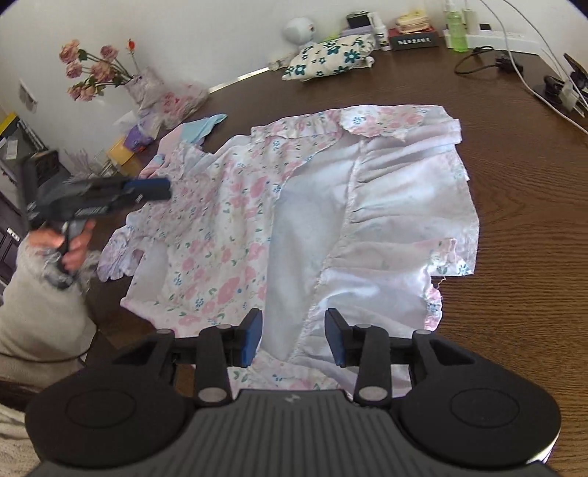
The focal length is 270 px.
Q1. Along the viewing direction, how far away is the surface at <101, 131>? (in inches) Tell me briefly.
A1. I'd estimate 53.7 inches.

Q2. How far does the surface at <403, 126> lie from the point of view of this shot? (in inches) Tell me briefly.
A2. Looks like 9.9 inches.

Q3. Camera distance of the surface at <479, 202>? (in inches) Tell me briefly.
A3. Roughly 7.4 inches.

